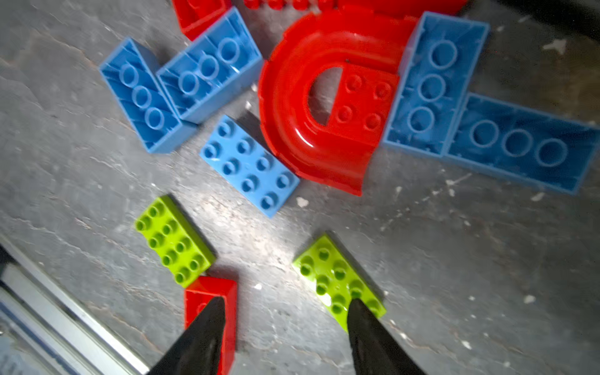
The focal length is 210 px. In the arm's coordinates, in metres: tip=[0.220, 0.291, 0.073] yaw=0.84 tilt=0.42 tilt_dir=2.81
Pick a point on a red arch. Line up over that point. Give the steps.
Red arch: pixel (324, 107)
Where the gripper would land: (298, 257)
Gap right in the image ≈ 0.017 m
Gap up in the image ≈ 0.097 m
Image right, in the arm's axes = (cos(yaw), sin(yaw)) = (cos(0.84), sin(0.84)) = (0.667, 0.745)
Image up, in the arm's axes = (-sin(yaw), cos(yaw)) = (-0.745, 0.667)
Move = gap right * image right + gap up * image up = 0.017 * (0.667, 0.745) + 0.097 * (-0.745, 0.667) = (-0.061, 0.077) m
Goal = tip + move = (0.220, 0.291) + (-0.061, 0.077) = (0.159, 0.368) m
Length of the move = sqrt((-0.061)^2 + 0.077^2) = 0.098 m
Lined up to begin with (within 0.02 m)? 0.098 >= 0.02, so no
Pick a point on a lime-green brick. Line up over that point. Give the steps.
Lime-green brick: pixel (334, 279)
Where the gripper would land: (298, 257)
Gap right in the image ≈ 0.026 m
Gap up in the image ≈ -0.011 m
Image right, in the arm's axes = (cos(yaw), sin(yaw)) = (cos(0.84), sin(0.84)) = (0.667, 0.745)
Image up, in the arm's axes = (-sin(yaw), cos(yaw)) = (-0.745, 0.667)
Move = gap right * image right + gap up * image up = 0.026 * (0.667, 0.745) + (-0.011) * (-0.745, 0.667) = (0.026, 0.012) m
Goal = tip + move = (0.220, 0.291) + (0.026, 0.012) = (0.246, 0.303) m
Length of the move = sqrt(0.026^2 + 0.012^2) = 0.029 m
Lined up to begin with (within 0.02 m)? 0.029 >= 0.02, so no
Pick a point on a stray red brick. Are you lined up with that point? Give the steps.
Stray red brick: pixel (211, 289)
Where the gripper would land: (298, 257)
Gap right in the image ≈ -0.060 m
Gap up in the image ≈ -0.022 m
Image right, in the arm's axes = (cos(yaw), sin(yaw)) = (cos(0.84), sin(0.84)) = (0.667, 0.745)
Image up, in the arm's axes = (-sin(yaw), cos(yaw)) = (-0.745, 0.667)
Move = gap right * image right + gap up * image up = -0.060 * (0.667, 0.745) + (-0.022) * (-0.745, 0.667) = (-0.024, -0.059) m
Goal = tip + move = (0.220, 0.291) + (-0.024, -0.059) = (0.196, 0.232) m
Length of the move = sqrt((-0.024)^2 + (-0.059)^2) = 0.064 m
Lined up (within 0.02 m)? 0.064 >= 0.02, so no
